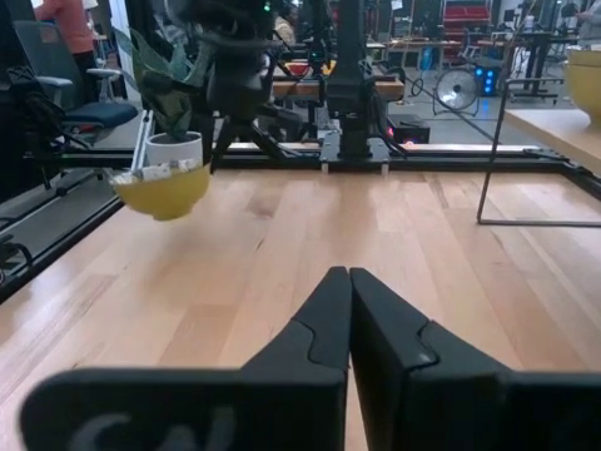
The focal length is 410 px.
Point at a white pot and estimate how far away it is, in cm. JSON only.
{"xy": [164, 150], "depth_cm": 64.8}
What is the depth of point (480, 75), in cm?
468.2
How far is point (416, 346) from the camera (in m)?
0.07
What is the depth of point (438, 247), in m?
0.51
